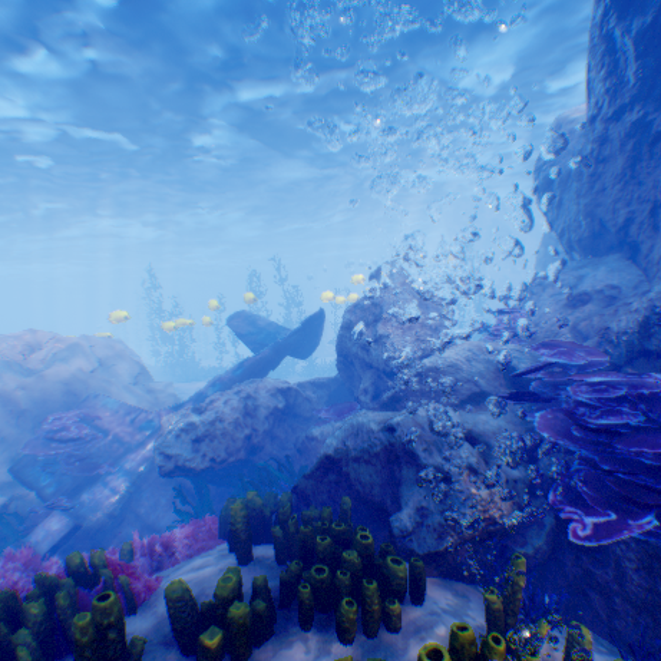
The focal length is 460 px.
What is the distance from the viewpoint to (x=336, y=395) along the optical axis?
12.6 m

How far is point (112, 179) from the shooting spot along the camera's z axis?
27.0 m

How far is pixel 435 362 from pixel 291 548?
4.28 meters

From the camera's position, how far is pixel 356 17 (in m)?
13.8

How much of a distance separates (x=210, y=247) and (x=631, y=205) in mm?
50581

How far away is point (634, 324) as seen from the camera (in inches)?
256

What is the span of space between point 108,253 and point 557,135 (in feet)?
169

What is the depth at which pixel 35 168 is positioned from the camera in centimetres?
2417

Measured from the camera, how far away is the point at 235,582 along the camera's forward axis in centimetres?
345

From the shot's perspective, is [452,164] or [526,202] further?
[526,202]

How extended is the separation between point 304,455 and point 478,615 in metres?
5.87

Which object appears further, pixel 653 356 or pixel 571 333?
pixel 571 333

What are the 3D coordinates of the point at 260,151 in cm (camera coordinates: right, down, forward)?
(-362, -930, 2422)

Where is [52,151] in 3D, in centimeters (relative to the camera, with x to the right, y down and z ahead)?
(-1301, -837, 2210)

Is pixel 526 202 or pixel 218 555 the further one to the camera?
pixel 526 202

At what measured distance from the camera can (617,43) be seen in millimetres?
7287

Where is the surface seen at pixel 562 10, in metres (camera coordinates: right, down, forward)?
(7.17, -9.83, 14.18)

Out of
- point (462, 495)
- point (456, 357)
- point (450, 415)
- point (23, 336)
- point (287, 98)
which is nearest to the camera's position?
point (462, 495)

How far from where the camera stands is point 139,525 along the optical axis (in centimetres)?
996

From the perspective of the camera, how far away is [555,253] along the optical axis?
52.6 ft

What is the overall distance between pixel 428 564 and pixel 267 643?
190cm

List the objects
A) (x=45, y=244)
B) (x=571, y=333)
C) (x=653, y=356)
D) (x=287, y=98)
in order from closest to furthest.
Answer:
(x=653, y=356), (x=571, y=333), (x=287, y=98), (x=45, y=244)

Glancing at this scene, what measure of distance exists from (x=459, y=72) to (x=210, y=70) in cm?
918
